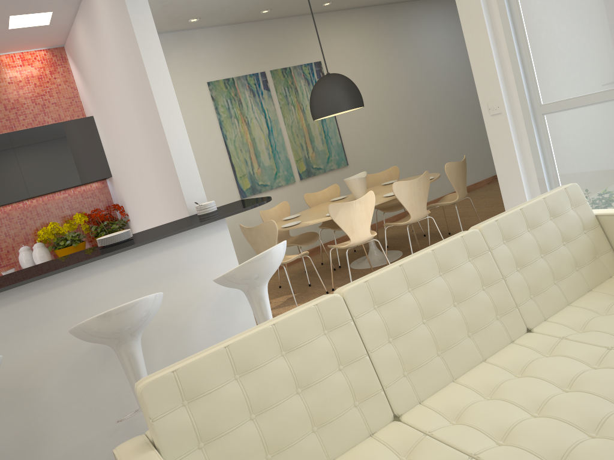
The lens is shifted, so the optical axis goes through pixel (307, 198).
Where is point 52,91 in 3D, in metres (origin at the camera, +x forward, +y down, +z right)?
(5.65, -1.14, -2.71)

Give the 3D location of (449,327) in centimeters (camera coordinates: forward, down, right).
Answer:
(214, 52, 57)

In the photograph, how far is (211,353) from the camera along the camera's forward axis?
1.72m

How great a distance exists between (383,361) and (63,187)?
4402 millimetres

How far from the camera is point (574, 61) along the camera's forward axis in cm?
416

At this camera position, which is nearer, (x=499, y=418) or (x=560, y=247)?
(x=499, y=418)

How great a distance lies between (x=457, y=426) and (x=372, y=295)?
54cm

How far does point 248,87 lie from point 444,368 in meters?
5.33

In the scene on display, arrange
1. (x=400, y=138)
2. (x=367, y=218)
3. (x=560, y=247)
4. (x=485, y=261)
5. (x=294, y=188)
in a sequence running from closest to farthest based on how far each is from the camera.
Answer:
(x=485, y=261)
(x=560, y=247)
(x=367, y=218)
(x=294, y=188)
(x=400, y=138)

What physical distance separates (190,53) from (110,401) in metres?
4.59

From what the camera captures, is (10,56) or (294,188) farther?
(294,188)

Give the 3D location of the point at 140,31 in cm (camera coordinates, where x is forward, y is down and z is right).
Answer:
(368, -116, -115)

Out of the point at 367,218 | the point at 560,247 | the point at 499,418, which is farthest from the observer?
the point at 367,218

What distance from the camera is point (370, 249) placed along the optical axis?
6.03 metres

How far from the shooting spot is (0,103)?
5.40 meters

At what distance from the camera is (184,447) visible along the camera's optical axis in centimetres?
160

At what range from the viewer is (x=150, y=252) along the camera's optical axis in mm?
3026

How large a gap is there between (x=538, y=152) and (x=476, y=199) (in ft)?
11.5

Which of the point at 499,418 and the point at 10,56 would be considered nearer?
the point at 499,418

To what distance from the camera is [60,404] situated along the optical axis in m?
2.76

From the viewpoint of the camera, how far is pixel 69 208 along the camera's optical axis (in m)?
5.68

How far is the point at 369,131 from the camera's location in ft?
25.5

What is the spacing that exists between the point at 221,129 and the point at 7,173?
2.43 meters
